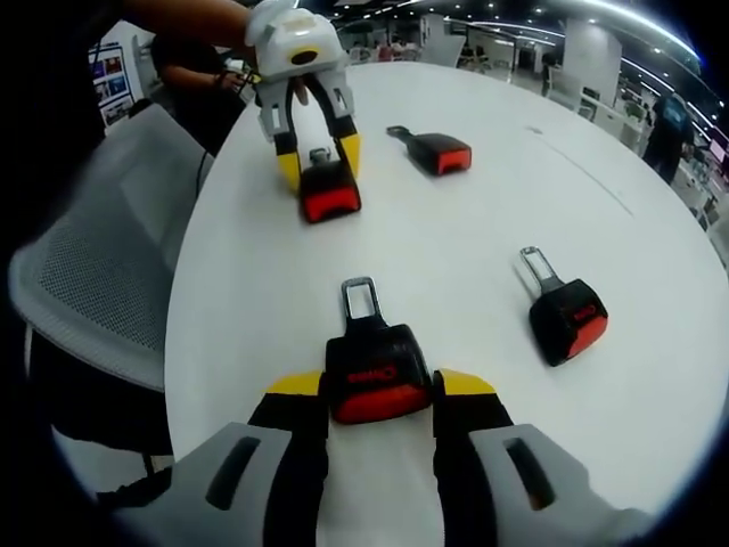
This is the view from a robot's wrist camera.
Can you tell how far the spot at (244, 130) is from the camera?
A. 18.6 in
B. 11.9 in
A
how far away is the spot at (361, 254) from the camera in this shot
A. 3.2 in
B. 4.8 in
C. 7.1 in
C
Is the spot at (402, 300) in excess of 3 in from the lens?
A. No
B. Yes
B
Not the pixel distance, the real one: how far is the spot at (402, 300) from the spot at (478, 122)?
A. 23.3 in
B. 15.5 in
B
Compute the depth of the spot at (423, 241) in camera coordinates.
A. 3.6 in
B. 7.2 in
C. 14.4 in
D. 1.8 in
B
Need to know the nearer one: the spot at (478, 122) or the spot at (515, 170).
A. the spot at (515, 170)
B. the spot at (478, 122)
A
